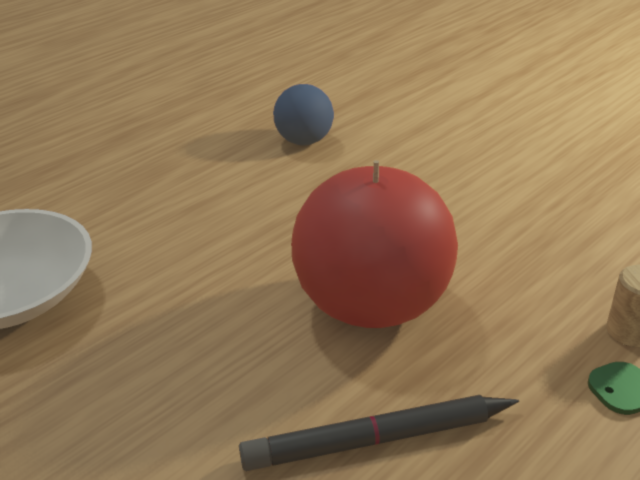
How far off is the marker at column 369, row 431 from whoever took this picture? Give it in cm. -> 32.3 centimeters.
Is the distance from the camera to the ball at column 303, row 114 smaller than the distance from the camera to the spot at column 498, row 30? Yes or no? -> Yes.
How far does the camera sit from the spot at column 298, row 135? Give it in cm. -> 51.4 centimeters.
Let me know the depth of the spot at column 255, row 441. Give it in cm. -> 31.8 centimeters.
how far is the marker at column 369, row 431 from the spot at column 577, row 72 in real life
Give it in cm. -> 40.3 centimeters.
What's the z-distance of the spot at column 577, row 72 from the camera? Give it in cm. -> 61.9 centimeters.
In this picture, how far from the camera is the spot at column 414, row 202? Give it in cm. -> 35.2 centimeters.
